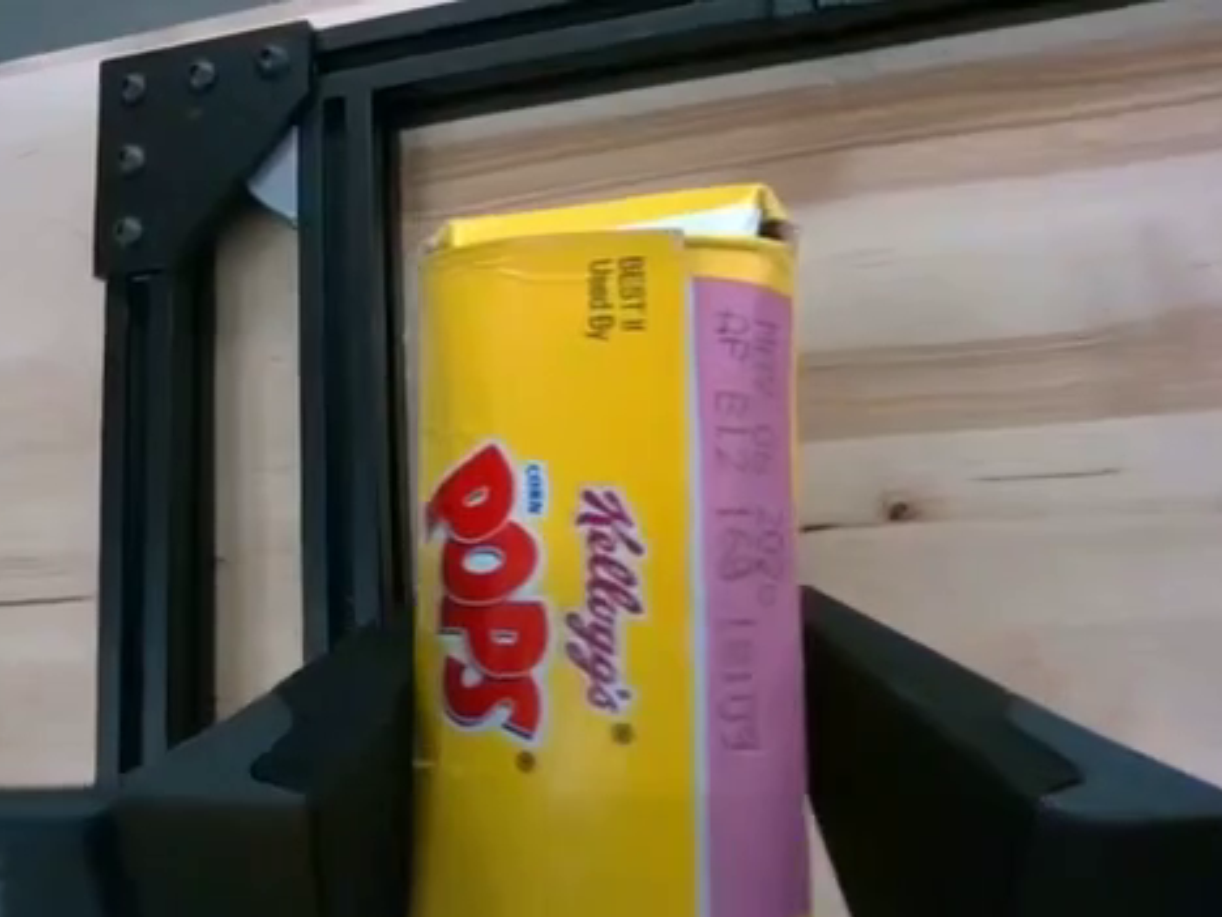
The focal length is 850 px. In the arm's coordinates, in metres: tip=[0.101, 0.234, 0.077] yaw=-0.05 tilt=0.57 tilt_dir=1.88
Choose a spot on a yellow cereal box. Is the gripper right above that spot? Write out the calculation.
Yellow cereal box: at (609, 683)
Where the gripper would land: (626, 625)
Offset right in the image ≈ 0.004 m
Offset up in the image ≈ -0.005 m
Image right, in the arm's axes = (cos(yaw), sin(yaw)) = (cos(-0.05), sin(-0.05)) = (0.999, -0.050)
Image up, in the arm's axes = (-sin(yaw), cos(yaw)) = (0.050, 0.999)
Move = offset right · image right + offset up · image up = 0.004 · (0.999, -0.050) + (-0.005) · (0.050, 0.999) = (0.004, -0.005) m
New position = tip + move = (0.101, 0.234) + (0.004, -0.005) = (0.105, 0.229) m
Length of the move = √(0.004² + (-0.005)²) = 0.006 m
Lined up (within 0.02 m)? 0.006 < 0.02, so yes
